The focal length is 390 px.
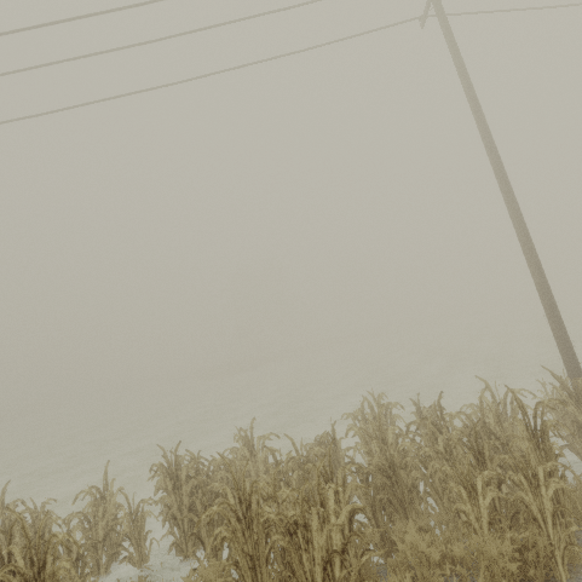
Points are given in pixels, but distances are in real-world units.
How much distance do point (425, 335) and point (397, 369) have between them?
90.6ft

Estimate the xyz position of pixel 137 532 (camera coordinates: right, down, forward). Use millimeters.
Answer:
(-2737, 4298, 6779)

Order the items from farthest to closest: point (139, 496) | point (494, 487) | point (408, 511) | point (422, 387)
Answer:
point (422, 387) → point (139, 496) → point (408, 511) → point (494, 487)

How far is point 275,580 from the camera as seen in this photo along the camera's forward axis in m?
4.08

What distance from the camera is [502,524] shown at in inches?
176

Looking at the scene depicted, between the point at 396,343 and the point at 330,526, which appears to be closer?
the point at 330,526

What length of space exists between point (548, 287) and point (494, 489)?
6326 mm

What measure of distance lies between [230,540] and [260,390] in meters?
28.6

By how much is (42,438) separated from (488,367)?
34.1 meters

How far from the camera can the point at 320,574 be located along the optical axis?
390cm

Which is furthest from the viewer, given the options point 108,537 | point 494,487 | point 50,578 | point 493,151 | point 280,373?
point 280,373

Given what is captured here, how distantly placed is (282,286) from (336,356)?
24567mm

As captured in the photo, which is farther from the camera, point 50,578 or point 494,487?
point 494,487

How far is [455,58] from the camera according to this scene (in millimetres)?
10453

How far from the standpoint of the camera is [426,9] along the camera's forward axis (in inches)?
464

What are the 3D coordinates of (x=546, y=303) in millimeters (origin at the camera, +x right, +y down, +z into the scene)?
(5797, 297, 9159)

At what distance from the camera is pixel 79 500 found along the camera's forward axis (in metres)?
12.5

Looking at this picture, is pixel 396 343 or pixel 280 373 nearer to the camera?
pixel 280 373
